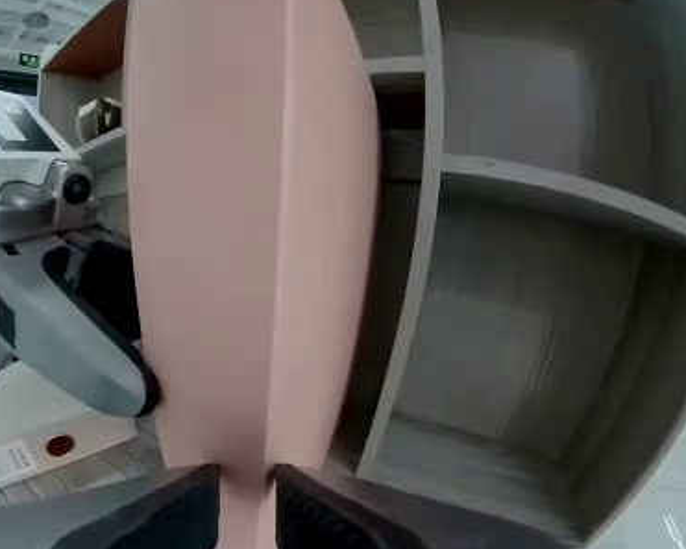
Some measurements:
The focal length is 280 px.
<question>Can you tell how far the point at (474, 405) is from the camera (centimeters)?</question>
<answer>32.6 cm</answer>
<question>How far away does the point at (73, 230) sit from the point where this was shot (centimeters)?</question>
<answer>11.2 cm</answer>
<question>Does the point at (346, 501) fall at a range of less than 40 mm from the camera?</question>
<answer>nope</answer>
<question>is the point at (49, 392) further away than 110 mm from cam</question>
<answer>yep</answer>
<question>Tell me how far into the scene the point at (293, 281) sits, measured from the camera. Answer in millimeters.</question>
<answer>92 mm</answer>
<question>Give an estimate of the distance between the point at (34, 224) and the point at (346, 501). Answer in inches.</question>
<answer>7.1 in</answer>
